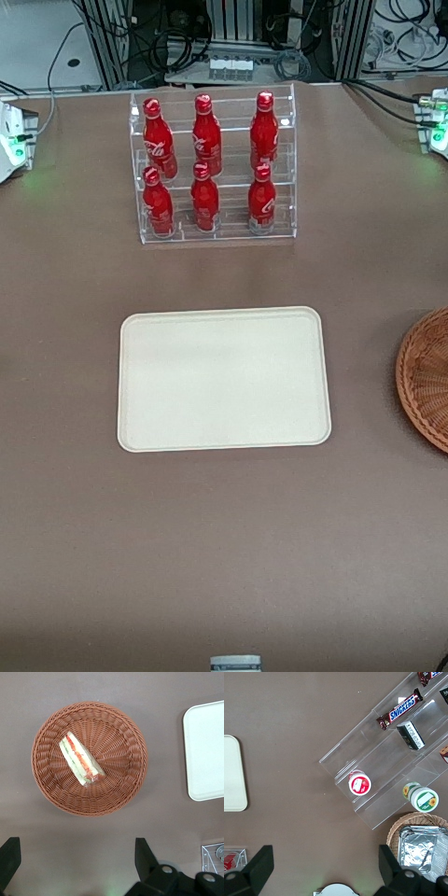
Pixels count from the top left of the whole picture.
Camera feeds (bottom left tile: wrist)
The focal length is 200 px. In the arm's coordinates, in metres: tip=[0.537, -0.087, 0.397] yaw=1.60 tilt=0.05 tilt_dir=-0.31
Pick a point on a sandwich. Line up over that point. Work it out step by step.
Sandwich: at (81, 759)
Going straight down, the gripper lands at: (89, 775)
Offset right in the picture ≈ -0.018 m
Offset up in the picture ≈ 0.033 m
Picture right, in the arm's axes = (cos(yaw), sin(yaw)) = (cos(1.60), sin(1.60)) = (-0.029, 1.000)
Picture up, in the arm's axes = (-sin(yaw), cos(yaw)) = (-1.000, -0.029)
Move = offset right · picture right + offset up · picture up = -0.018 · (-0.029, 1.000) + 0.033 · (-1.000, -0.029) = (-0.032, -0.019) m
Goal = tip + move = (0.537, -0.087) + (-0.032, -0.019) = (0.505, -0.106) m
Length of the move = √((-0.032)² + (-0.019)²) = 0.037 m
Lined up already (within 0.02 m)? 0.037 ≥ 0.02, so no
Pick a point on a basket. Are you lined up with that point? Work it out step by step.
Basket: at (127, 790)
Going straight down, the gripper lands at: (89, 775)
Offset right in the picture ≈ 0.099 m
Offset up in the picture ≈ -0.060 m
Picture right, in the arm's axes = (cos(yaw), sin(yaw)) = (cos(1.60), sin(1.60)) = (-0.029, 1.000)
Picture up, in the arm's axes = (-sin(yaw), cos(yaw)) = (-1.000, -0.029)
Move = offset right · picture right + offset up · picture up = 0.099 · (-0.029, 1.000) + (-0.060) · (-1.000, -0.029) = (0.057, 0.101) m
Goal = tip + move = (0.537, -0.087) + (0.057, 0.101) = (0.594, 0.014) m
Length of the move = √(0.057² + 0.101²) = 0.116 m
Lined up (within 0.02 m)? 0.116 ≥ 0.02, so no
